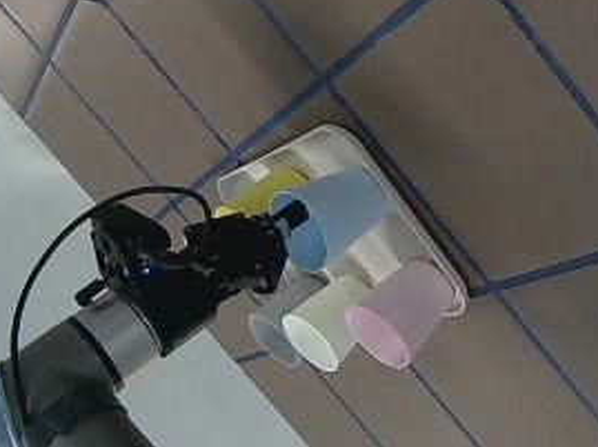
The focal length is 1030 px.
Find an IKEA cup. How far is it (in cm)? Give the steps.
Location: (394, 321)
Edge pixels: (367, 348), (441, 274)
Size in pixels = sqrt((441 - 367)^2 + (348 - 274)^2) = 105 px
Real size: about 9.7 cm
Depth = focal length * real size / size in pixels = 1030 * 9.7 / 105 = 95.2 cm
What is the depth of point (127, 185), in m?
1.387
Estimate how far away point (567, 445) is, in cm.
102.6
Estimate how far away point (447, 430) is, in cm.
120.2
